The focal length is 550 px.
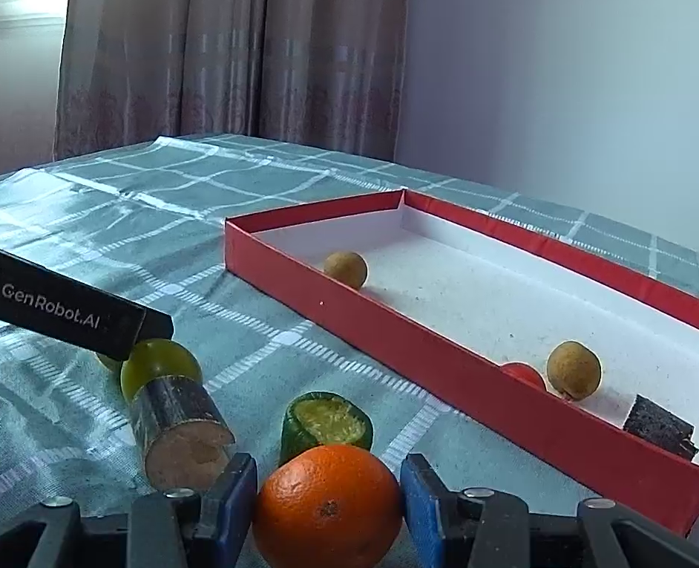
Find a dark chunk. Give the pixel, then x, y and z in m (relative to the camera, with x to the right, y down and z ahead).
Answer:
(657,424), at (0.125, 0.054, 0.194)

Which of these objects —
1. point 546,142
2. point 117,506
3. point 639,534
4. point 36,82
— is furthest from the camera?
point 546,142

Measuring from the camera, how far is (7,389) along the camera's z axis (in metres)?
0.218

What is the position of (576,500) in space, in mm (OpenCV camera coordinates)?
(93, 85, 199)

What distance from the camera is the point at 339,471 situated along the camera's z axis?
12.6 cm

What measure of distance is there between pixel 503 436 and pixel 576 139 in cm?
107.6

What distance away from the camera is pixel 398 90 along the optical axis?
144.0 cm

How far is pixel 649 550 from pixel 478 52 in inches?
53.31

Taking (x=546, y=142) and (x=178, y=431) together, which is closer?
(x=178, y=431)

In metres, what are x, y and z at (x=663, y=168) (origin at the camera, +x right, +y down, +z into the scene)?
(0.649, -0.250, 1.006)

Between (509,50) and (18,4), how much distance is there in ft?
3.486

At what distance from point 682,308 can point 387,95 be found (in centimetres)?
124.1

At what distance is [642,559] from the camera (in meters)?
0.070

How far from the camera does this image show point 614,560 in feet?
0.213

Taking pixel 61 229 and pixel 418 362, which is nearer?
pixel 418 362

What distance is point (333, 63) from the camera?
1.316 m

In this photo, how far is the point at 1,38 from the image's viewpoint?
835 millimetres

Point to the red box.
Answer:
(412,348)

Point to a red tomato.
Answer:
(524, 374)

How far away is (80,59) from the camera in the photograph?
85.8cm
